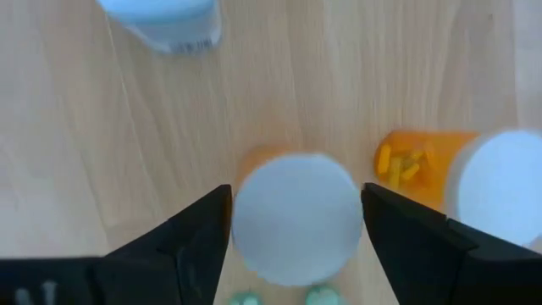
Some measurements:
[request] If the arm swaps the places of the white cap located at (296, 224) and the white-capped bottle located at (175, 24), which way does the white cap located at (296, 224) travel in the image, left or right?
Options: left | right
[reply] left
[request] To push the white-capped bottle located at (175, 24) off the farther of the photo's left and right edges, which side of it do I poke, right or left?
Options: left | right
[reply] left
